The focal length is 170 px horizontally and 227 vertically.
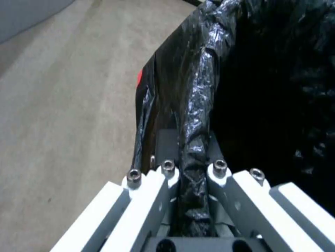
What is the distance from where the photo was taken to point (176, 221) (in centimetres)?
9.5

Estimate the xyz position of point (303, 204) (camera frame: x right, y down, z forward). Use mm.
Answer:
(56, 25, 71)

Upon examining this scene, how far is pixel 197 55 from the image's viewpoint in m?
0.114

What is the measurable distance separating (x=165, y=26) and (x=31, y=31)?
77.6cm

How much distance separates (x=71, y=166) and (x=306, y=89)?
0.528 m

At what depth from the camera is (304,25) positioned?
0.485ft

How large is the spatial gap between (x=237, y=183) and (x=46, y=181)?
505 mm

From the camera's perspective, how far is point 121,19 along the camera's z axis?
1049mm

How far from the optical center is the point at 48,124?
1.708 feet

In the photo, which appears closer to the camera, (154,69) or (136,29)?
(154,69)

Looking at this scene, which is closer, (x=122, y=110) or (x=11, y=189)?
(x=11, y=189)

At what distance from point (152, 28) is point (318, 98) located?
42.71 inches

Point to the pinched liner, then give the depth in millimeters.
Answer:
(194,153), 94 millimeters

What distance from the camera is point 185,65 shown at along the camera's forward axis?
12.4 cm

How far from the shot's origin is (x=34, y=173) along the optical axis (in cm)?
43.6

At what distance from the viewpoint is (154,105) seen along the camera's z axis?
162 millimetres

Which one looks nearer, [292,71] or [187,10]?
[292,71]

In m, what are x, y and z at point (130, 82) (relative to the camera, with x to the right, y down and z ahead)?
(-0.167, -0.143, 0.756)
